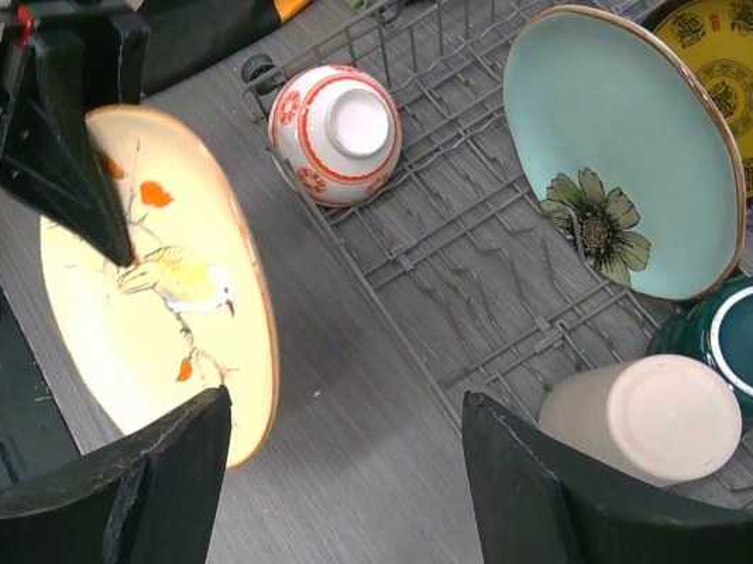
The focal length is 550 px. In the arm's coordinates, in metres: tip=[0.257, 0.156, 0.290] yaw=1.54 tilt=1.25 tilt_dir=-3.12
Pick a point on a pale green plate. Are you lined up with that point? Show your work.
Pale green plate: at (625, 144)
Going straight down, the gripper lands at: (408, 498)
Error right in the picture ≈ 0.149 m
Error up in the picture ≈ 0.199 m
Picture right, in the arm's axes = (cos(yaw), sin(yaw)) = (cos(1.54), sin(1.54)) = (0.031, 1.000)
Picture up, in the arm's axes = (-sin(yaw), cos(yaw)) = (-1.000, 0.031)
Move = error right × picture right + error up × picture up = 0.149 × (0.031, 1.000) + 0.199 × (-1.000, 0.031) = (-0.194, 0.155) m
Goal = tip + move = (0.257, 0.156) + (-0.194, 0.155) = (0.063, 0.311) m
Distance to move = √((-0.194)² + 0.155²) = 0.248 m
Lined up (within 0.02 m)? 0.248 ≥ 0.02, so no
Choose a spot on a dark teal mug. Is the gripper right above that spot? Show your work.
Dark teal mug: at (743, 330)
Going straight down, the gripper lands at: (408, 498)
Error right in the picture ≈ 0.200 m
Error up in the picture ≈ 0.080 m
Picture right, in the arm's axes = (cos(yaw), sin(yaw)) = (cos(1.54), sin(1.54)) = (0.031, 1.000)
Picture up, in the arm's axes = (-sin(yaw), cos(yaw)) = (-1.000, 0.031)
Move = error right × picture right + error up × picture up = 0.200 × (0.031, 1.000) + 0.080 × (-1.000, 0.031) = (-0.074, 0.202) m
Goal = tip + move = (0.257, 0.156) + (-0.074, 0.202) = (0.183, 0.358) m
Distance to move = √((-0.074)² + 0.202²) = 0.215 m
Lined up (within 0.02 m)? 0.215 ≥ 0.02, so no
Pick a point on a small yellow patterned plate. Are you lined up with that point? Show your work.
Small yellow patterned plate: at (741, 48)
Going straight down, the gripper lands at: (408, 498)
Error right in the picture ≈ 0.231 m
Error up in the picture ≈ 0.264 m
Picture right, in the arm's axes = (cos(yaw), sin(yaw)) = (cos(1.54), sin(1.54)) = (0.031, 1.000)
Picture up, in the arm's axes = (-sin(yaw), cos(yaw)) = (-1.000, 0.031)
Move = error right × picture right + error up × picture up = 0.231 × (0.031, 1.000) + 0.264 × (-1.000, 0.031) = (-0.257, 0.239) m
Goal = tip + move = (0.257, 0.156) + (-0.257, 0.239) = (0.000, 0.395) m
Distance to move = √((-0.257)² + 0.239²) = 0.351 m
Lined up (within 0.02 m)? 0.351 ≥ 0.02, so no
